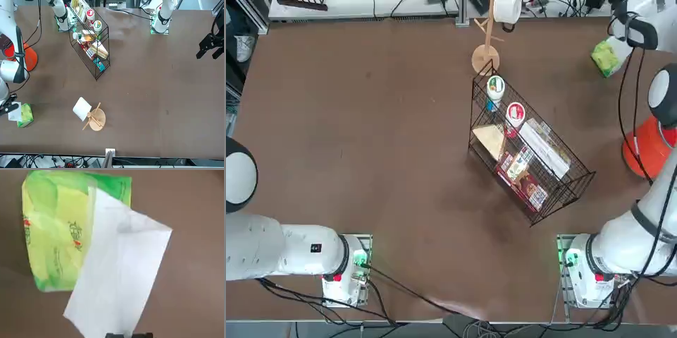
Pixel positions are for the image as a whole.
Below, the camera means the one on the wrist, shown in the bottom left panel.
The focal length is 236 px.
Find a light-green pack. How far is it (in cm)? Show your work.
Position in the image: (54, 238)
Opposite edges: (70, 290), (77, 171)
Size in the image = √((77 − 70)² + (290 − 171)²) = 119 px
Physical size ≈ 12.3 cm
Depth = focal length × physical size / size in the image = 236 × 12.3 / 119 = 24.4 cm
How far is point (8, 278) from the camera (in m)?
0.281
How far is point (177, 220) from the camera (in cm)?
36.9
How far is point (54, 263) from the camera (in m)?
0.245
